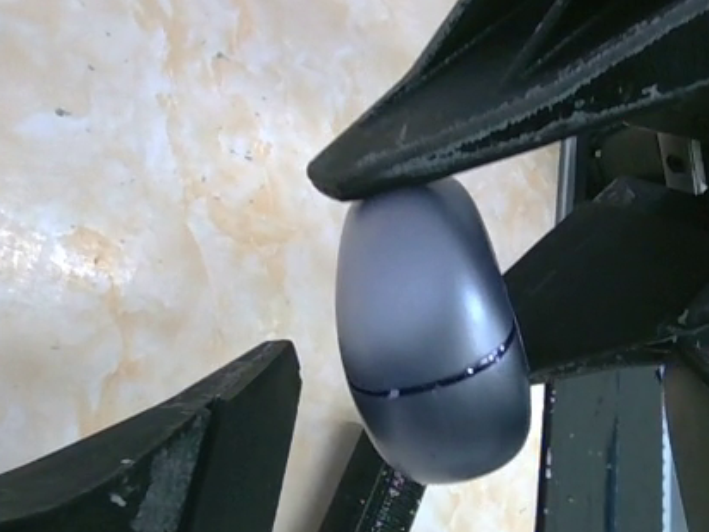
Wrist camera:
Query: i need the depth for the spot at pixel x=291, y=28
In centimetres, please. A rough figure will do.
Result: 41
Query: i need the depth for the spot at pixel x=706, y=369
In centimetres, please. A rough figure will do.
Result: 12
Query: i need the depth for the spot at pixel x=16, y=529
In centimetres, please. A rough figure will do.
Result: 7
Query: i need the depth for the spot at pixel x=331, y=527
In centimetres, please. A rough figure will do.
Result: 33
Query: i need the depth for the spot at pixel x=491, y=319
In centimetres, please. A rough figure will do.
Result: 11
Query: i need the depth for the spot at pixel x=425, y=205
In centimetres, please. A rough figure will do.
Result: 12
